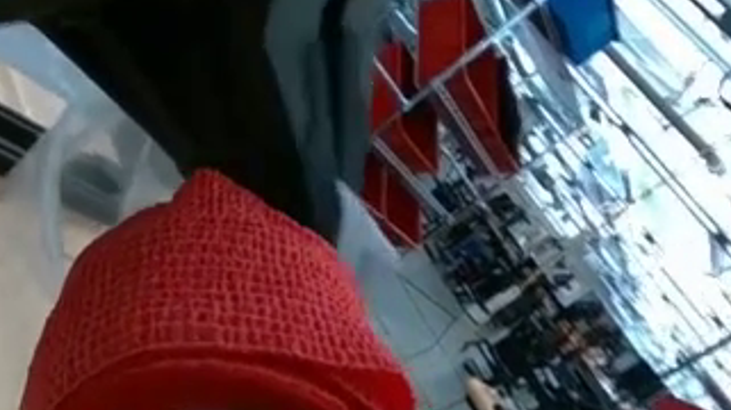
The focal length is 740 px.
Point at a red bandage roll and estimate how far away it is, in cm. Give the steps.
Location: (206, 322)
Endpoints: (28, 378), (409, 385)
Size in pixels = sqrt((409 - 28)^2 + (385 - 378)^2) = 381 px
Actual size: about 5.2 cm
Distance from the camera = focal length * actual size / size in pixels = 740 * 5.2 / 381 = 10.1 cm
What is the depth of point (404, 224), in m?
3.633
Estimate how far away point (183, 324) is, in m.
0.094
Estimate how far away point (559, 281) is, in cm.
406.1
